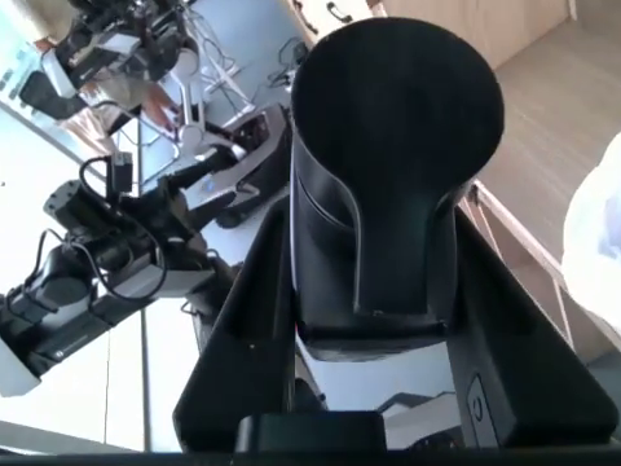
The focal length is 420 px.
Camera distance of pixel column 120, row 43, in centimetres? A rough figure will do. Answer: Pixel column 120, row 43 sits 136 cm from the camera.
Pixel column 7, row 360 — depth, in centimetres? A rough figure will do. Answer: The camera sees pixel column 7, row 360 at a depth of 58 cm.
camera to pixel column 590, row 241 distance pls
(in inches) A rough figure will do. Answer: Pixel column 590, row 241 lies at roughly 18 in from the camera.
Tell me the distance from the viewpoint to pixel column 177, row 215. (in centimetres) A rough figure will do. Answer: Pixel column 177, row 215 is at a depth of 56 cm.
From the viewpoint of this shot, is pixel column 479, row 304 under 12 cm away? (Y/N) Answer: Y.
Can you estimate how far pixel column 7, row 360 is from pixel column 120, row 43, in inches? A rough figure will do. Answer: The 3D distance between pixel column 120, row 43 and pixel column 7, row 360 comes to 44 in.
